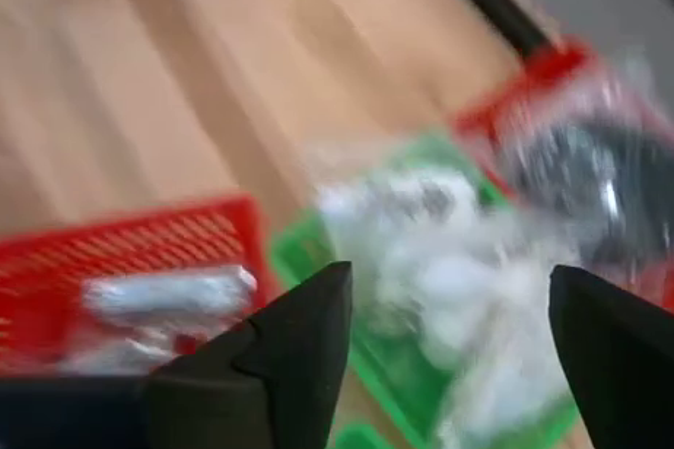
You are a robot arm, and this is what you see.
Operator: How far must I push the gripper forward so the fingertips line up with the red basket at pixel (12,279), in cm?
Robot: roughly 10.4 cm
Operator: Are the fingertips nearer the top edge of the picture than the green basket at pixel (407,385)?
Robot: yes
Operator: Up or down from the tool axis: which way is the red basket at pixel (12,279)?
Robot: down
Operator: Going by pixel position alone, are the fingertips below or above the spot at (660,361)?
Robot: above
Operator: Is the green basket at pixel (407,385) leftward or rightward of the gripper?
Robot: left
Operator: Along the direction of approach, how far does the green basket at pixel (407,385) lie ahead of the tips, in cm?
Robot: roughly 7.4 cm
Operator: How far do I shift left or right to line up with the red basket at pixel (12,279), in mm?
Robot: 203 mm left
